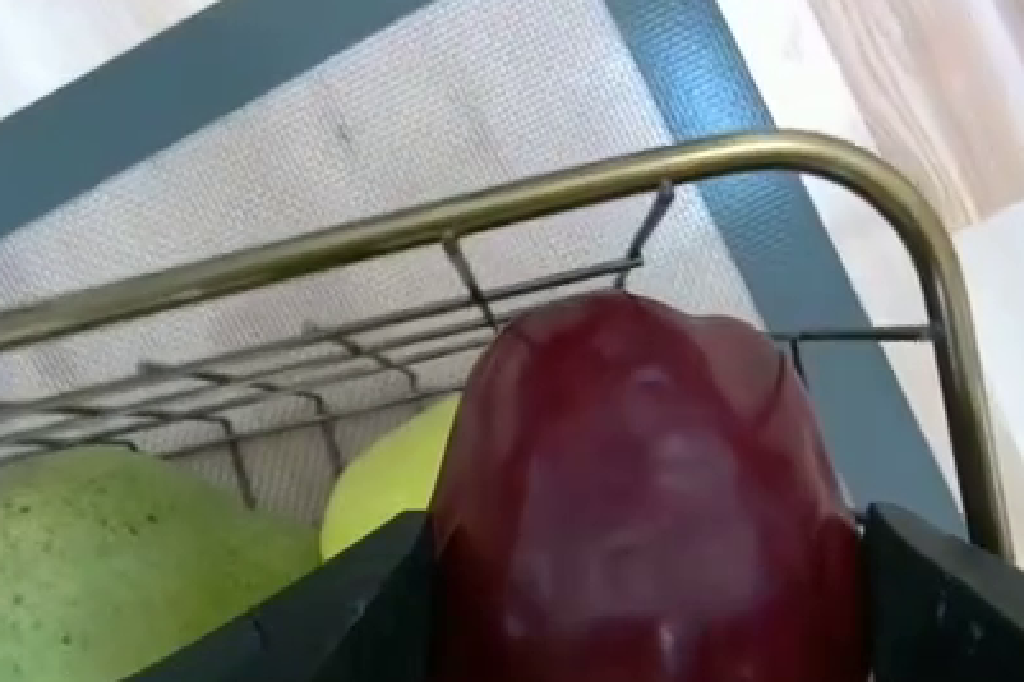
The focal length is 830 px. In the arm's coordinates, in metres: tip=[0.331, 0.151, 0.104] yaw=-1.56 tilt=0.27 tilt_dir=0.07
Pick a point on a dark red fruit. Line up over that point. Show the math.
Dark red fruit: at (626, 609)
Spot straight below the gripper: (638, 548)
Offset right in the picture: about -0.003 m
Offset up in the picture: about -0.002 m
Picture right, in the arm's axes = (cos(yaw), sin(yaw)) = (cos(-1.56), sin(-1.56)) = (0.011, -1.000)
Picture up, in the arm's axes = (-sin(yaw), cos(yaw)) = (1.000, 0.011)
Move = offset right * picture right + offset up * picture up = -0.003 * (0.011, -1.000) + (-0.002) * (1.000, 0.011) = (-0.002, 0.003) m
Target = tip + move = (0.331, 0.151) + (-0.002, 0.003) = (0.329, 0.154) m
Distance to move = sqrt((-0.002)^2 + 0.003^2) = 0.004 m
Lined up to begin with (within 0.02 m)? 0.004 < 0.02, so yes
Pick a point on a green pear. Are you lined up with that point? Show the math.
Green pear: at (67, 583)
Spot straight below the gripper: (638, 548)
Offset right in the picture: about -0.102 m
Offset up in the picture: about -0.019 m
Picture right, in the arm's axes = (cos(yaw), sin(yaw)) = (cos(-1.56), sin(-1.56)) = (0.011, -1.000)
Picture up, in the arm's axes = (-sin(yaw), cos(yaw)) = (1.000, 0.011)
Move = offset right * picture right + offset up * picture up = -0.102 * (0.011, -1.000) + (-0.019) * (1.000, 0.011) = (-0.020, 0.102) m
Target = tip + move = (0.331, 0.151) + (-0.020, 0.102) = (0.311, 0.253) m
Distance to move = sqrt((-0.020)^2 + 0.102^2) = 0.104 m
Lined up (within 0.02 m)? 0.104 >= 0.02, so no
